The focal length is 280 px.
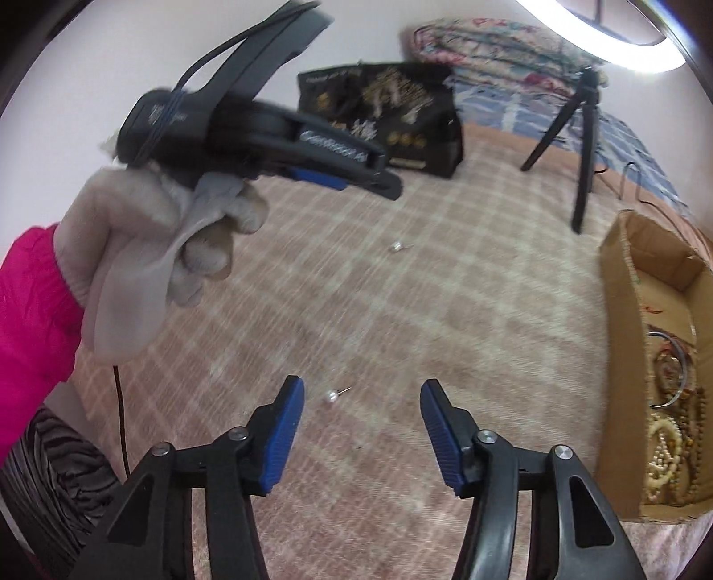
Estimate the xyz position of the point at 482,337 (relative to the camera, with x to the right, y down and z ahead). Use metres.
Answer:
(0.090, 0.020, 0.185)

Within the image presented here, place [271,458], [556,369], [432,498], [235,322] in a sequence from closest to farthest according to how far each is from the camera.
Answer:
[271,458] < [432,498] < [556,369] < [235,322]

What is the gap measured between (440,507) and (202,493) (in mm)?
174

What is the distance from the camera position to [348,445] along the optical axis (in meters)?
0.16

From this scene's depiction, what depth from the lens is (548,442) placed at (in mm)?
134

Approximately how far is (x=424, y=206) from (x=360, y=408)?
0.708 feet

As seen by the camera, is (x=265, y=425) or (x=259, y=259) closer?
(x=265, y=425)

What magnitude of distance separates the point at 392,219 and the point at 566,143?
507mm

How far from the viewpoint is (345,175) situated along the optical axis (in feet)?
0.38

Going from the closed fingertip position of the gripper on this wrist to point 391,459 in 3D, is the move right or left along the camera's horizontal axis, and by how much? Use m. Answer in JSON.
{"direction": "right", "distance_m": 0.020}

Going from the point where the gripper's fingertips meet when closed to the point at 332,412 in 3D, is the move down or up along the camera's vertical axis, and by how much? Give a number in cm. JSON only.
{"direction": "down", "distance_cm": 3.2}

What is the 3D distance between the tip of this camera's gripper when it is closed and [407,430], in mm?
59

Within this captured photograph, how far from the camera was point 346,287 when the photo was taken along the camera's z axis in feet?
0.76

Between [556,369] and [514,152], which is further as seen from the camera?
[514,152]

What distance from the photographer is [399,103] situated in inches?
10.20

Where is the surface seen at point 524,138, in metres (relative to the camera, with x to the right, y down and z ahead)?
(0.301, -0.310, 0.357)

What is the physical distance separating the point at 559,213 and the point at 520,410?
0.24m

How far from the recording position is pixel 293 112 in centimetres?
9.0

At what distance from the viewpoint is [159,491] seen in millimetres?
46

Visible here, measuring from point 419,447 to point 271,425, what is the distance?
0.11m

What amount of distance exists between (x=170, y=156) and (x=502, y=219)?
0.28 meters

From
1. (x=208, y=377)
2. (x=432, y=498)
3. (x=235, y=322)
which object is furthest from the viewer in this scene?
(x=235, y=322)

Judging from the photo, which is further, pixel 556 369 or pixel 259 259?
pixel 259 259

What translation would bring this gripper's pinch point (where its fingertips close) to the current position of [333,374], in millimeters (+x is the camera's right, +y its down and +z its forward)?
(-19, 9, 62)

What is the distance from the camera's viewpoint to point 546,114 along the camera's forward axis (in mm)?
502

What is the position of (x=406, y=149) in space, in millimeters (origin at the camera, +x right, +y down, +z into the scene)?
(60, -200, 297)

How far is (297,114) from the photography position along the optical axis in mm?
91
